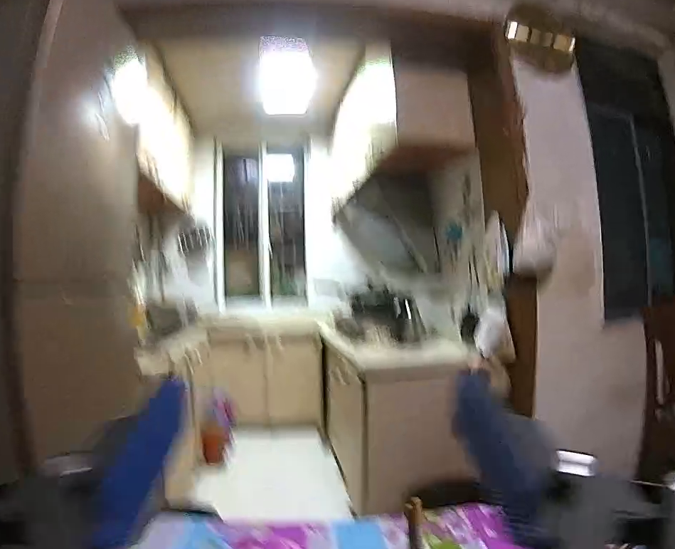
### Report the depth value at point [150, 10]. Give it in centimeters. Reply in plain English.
In this image, the depth of point [150, 10] is roughly 125.8 centimeters.

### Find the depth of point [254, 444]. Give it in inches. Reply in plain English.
The range from the camera to point [254, 444] is 109.2 inches.

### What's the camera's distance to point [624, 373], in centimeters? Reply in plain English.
Relative to the camera, point [624, 373] sits at a depth of 154.2 centimeters.

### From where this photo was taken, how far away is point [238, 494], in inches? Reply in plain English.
The depth of point [238, 494] is 80.9 inches.

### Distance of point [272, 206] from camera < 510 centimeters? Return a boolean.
true

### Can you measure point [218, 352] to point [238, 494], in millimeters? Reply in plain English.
A string stretched from point [218, 352] to point [238, 494] would measure 1149 millimeters.

